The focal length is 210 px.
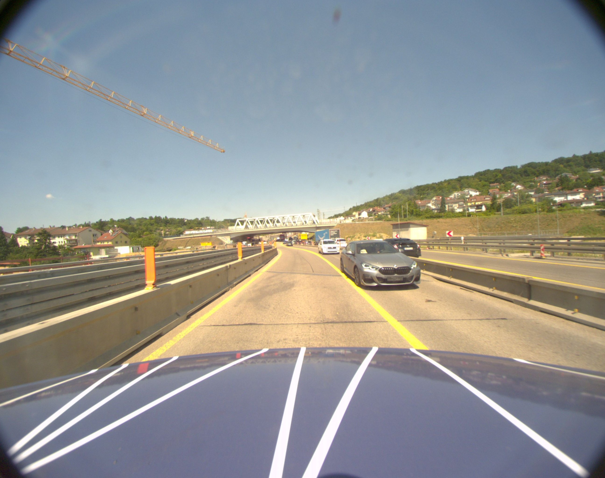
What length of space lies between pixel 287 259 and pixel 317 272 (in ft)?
24.9

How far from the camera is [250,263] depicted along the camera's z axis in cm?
998

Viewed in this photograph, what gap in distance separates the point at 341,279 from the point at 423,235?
47.0 meters

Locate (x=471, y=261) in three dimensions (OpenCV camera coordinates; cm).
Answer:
(993, 119, 1259)

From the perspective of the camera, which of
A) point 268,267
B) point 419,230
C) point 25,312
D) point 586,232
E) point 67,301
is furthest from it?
point 586,232

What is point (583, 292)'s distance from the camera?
5.74m

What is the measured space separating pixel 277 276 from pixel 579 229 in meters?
98.9

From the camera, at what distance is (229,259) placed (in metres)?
10.2

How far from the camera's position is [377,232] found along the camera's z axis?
240ft

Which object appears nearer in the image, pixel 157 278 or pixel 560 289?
pixel 157 278

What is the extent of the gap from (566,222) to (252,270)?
336 ft

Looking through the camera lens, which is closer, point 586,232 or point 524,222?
point 586,232

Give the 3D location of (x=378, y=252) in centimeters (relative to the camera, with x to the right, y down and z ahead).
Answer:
(326, 50, 930)

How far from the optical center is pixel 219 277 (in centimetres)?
628

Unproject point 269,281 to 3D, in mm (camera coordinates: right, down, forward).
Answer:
(-1413, 1641, 8682)

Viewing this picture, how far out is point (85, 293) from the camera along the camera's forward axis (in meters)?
3.68

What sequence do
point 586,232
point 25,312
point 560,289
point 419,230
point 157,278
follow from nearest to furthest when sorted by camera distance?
point 25,312 → point 157,278 → point 560,289 → point 419,230 → point 586,232

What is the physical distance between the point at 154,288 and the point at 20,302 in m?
2.52

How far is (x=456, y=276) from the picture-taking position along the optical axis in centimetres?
627

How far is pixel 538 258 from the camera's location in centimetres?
1198

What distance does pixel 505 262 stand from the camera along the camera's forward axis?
38.1ft

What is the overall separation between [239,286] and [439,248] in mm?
23528

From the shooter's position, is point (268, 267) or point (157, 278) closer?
point (157, 278)
